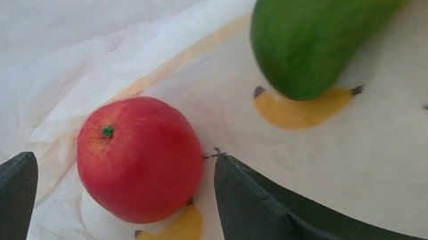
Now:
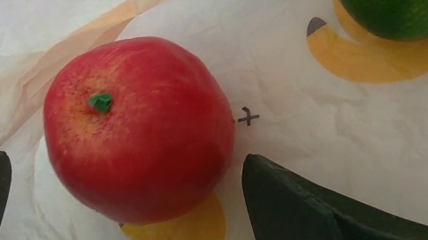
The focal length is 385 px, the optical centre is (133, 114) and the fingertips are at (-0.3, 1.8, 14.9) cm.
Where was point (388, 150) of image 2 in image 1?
[305, 172]
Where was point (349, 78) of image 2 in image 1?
[280, 126]
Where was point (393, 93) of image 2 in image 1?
[305, 135]
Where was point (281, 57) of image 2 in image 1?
[238, 114]
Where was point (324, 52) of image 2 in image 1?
[265, 109]
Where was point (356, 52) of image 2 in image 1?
[284, 108]
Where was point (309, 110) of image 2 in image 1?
[258, 148]
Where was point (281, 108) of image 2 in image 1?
[240, 148]
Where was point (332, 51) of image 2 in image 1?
[270, 109]
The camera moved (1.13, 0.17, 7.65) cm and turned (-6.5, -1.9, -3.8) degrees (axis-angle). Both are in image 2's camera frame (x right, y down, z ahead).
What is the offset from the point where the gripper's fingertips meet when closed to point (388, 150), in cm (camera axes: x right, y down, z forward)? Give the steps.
Same point in image 1: (305, 172)
Lens distortion: small
With the camera's turn undone = (305, 172) rotated by (6.5, 1.9, 3.8) degrees = (315, 140)
Disparity in x = 315 - 388 = -73 px
Pixels from centre = 315 - 133 = 182 px
Depth = (focal length * move right - pixels from centre * move ahead) / disparity = (385 * 1.13 - 182 * 7.65) / (-73) = (435.05 - 1392.3) / (-73) = -957.25 / (-73) = 13.1 cm
Right of the camera = (x - centre x) * depth / focal length = (388 - 133) * 13.1 / 385 = 8.7 cm
Down from the camera = (y - centre y) * depth / focal length = (150 - 114) * 13.1 / 385 = 1.2 cm
Offset = (right, down, depth) - fingertips = (8.7, 1.2, 13.1) - (-0.3, 1.8, 14.9) = (9.0, -0.6, -1.8) cm
Would closing now pinch that exact spot? no
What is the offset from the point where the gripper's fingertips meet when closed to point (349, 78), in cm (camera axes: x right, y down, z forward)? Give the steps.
Same point in image 1: (280, 126)
Lens distortion: small
With the camera's turn undone = (280, 126) rotated by (6.5, 1.9, 3.8) degrees = (295, 92)
Disparity in x = 295 - 349 = -54 px
Pixels from centre = 295 - 133 = 162 px
Depth = (focal length * move right - pixels from centre * move ahead) / disparity = (385 * 1.13 - 162 * 7.65) / (-54) = (435.05 - 1239.3) / (-54) = -804.25 / (-54) = 14.9 cm
Right of the camera = (x - centre x) * depth / focal length = (349 - 133) * 14.9 / 385 = 8.4 cm
Down from the camera = (y - centre y) * depth / focal length = (78 - 114) * 14.9 / 385 = -1.4 cm
Offset = (right, down, depth) - fingertips = (8.4, -1.4, 14.9) - (-0.3, 1.8, 14.9) = (8.7, -3.2, 0.0) cm
Would closing now pinch that exact spot? no
